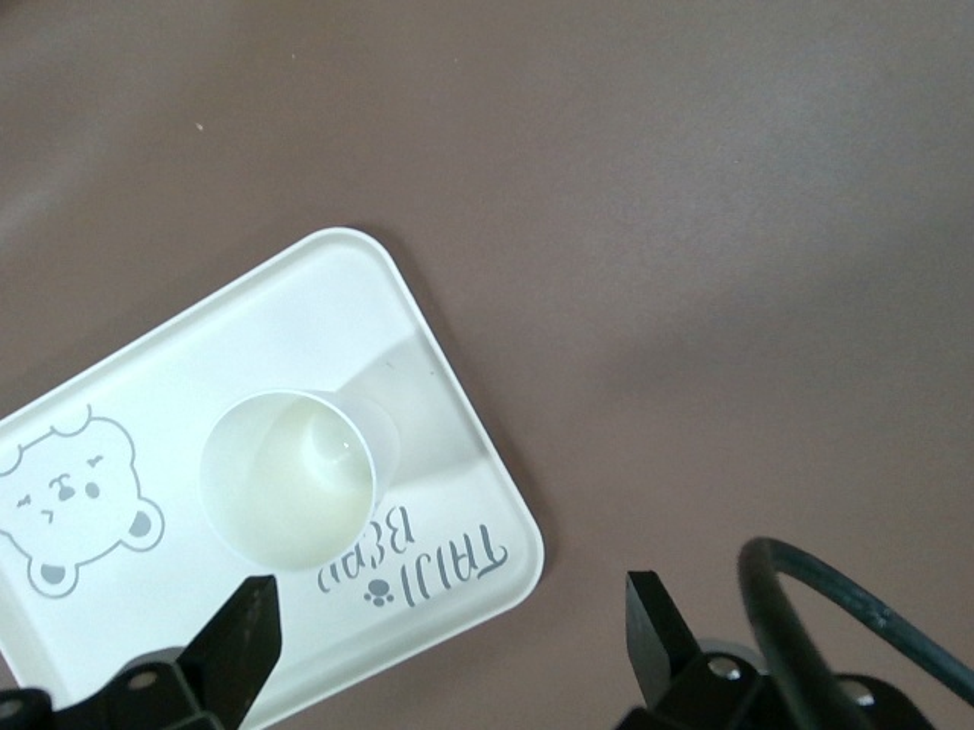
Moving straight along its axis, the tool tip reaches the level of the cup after 147 mm.
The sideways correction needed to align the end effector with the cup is 89 mm left.
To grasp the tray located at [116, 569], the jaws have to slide left.
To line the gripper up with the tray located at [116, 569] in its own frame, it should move 205 mm left and 77 mm down.
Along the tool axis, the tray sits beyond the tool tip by 169 mm.
